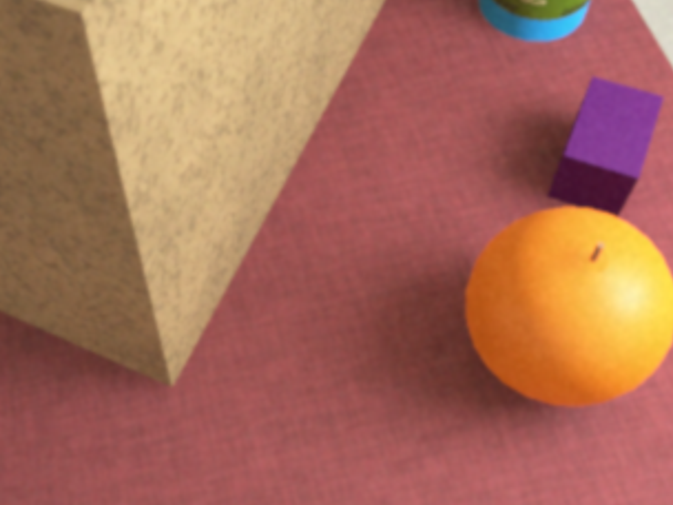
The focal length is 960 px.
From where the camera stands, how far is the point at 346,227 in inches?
17.87

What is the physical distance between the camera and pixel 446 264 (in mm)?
446

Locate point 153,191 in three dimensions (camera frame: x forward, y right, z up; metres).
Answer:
(0.304, -0.058, 0.020)

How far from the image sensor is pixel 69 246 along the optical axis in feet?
1.089

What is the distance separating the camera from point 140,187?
0.959 ft

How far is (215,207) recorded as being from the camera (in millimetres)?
374

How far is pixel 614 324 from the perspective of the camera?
0.360 metres

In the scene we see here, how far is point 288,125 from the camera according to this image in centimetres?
43.4

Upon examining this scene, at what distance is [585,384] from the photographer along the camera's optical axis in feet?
1.210

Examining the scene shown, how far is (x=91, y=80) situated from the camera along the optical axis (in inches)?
9.48
